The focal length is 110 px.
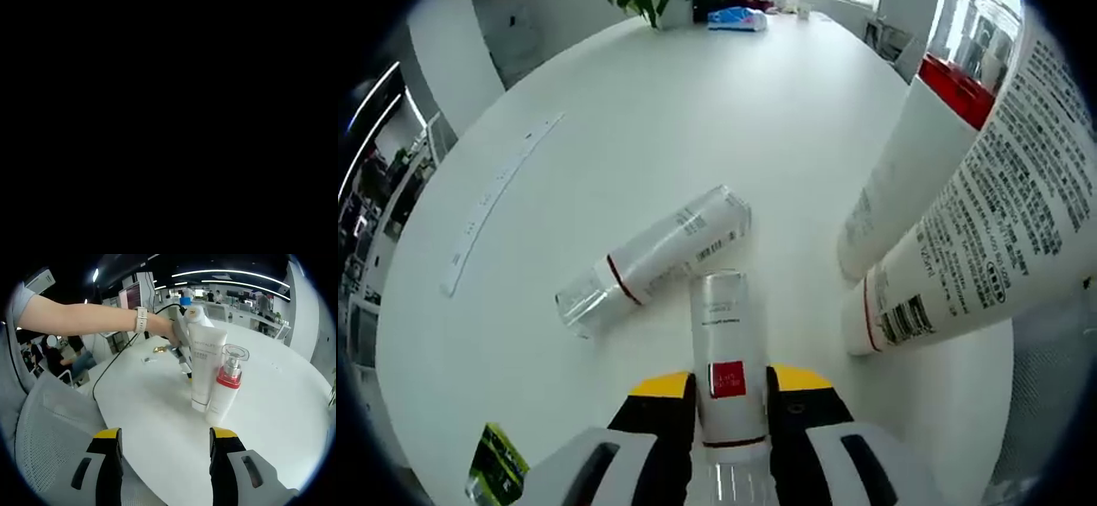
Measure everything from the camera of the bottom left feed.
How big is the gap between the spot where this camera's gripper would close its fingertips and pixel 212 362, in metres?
0.107

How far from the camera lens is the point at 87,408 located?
26.0cm

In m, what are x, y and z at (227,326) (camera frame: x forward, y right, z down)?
(0.756, 0.510, -0.452)

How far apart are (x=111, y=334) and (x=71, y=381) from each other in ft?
3.566

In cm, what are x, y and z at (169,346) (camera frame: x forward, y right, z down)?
(52.5, 1.7, -16.5)

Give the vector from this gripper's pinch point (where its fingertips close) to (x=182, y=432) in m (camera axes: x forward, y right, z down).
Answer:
(0.088, 0.022, 0.053)

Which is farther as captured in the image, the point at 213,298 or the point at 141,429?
the point at 213,298

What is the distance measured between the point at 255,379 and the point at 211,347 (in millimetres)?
284

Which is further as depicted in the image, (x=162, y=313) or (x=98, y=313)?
(x=162, y=313)

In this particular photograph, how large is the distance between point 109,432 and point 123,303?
87.5cm

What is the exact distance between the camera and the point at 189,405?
0.866ft

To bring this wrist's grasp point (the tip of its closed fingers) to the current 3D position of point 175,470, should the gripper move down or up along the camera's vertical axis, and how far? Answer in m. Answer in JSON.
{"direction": "down", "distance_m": 0.110}

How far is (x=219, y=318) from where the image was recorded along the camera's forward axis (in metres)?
1.598

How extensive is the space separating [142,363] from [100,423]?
284 mm

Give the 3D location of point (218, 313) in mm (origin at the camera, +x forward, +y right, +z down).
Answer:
(1578, 929, -1200)

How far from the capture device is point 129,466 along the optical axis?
16.7 cm

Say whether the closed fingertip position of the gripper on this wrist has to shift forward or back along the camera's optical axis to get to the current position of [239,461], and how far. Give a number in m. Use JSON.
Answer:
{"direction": "back", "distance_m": 0.081}

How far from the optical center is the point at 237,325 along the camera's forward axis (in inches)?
31.27

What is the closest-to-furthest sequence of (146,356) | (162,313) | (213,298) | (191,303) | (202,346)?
(202,346), (146,356), (191,303), (162,313), (213,298)

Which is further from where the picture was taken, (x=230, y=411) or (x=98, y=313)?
(x=230, y=411)

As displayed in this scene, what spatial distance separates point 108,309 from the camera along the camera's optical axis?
0.175 m

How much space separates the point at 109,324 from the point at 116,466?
23.6cm

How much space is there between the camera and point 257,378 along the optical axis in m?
0.291

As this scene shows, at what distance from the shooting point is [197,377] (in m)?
0.192

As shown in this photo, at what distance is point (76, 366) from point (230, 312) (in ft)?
9.146

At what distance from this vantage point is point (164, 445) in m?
0.197

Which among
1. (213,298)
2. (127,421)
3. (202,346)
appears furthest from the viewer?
(213,298)
